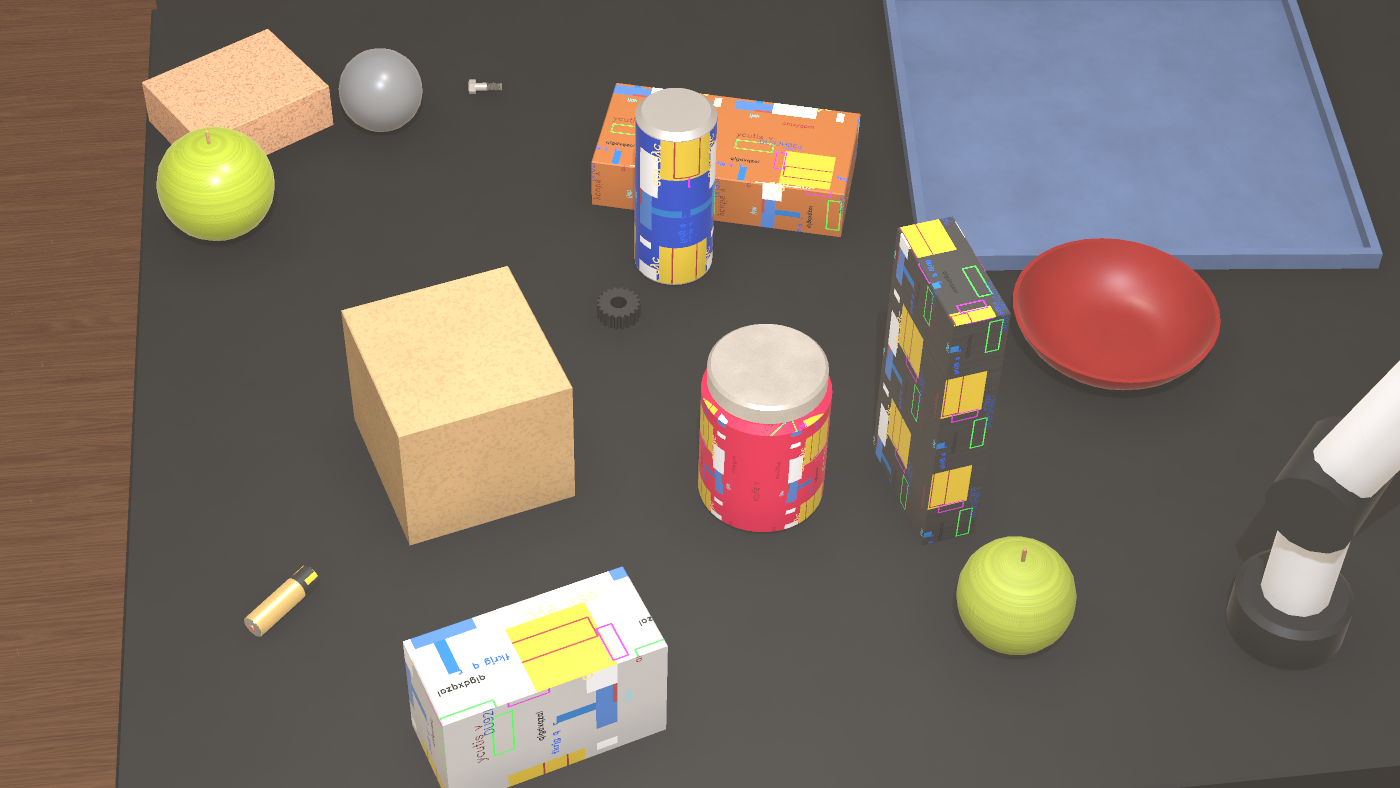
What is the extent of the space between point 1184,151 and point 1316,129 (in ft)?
0.34

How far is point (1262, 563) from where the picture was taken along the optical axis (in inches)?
54.21

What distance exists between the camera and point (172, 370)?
151.4 centimetres

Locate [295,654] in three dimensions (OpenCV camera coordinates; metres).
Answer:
(-0.236, 0.152, 1.358)

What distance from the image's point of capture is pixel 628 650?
126.7 centimetres

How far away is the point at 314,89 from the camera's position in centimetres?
165.7

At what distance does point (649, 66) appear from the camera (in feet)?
5.72

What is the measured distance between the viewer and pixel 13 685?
2399mm

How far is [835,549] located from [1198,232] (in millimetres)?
392

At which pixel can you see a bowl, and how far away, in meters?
[1115, 313], 1.565 meters

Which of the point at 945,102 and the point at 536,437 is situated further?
the point at 945,102

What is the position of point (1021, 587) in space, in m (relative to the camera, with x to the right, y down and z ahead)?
(0.183, 0.110, 1.327)

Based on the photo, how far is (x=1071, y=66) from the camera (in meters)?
1.75

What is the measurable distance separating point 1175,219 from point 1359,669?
39.2 centimetres

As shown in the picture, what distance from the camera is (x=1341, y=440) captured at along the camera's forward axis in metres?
1.25

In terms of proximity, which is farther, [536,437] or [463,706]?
[536,437]

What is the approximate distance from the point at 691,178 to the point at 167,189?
0.35 m

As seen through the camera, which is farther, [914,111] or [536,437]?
[914,111]
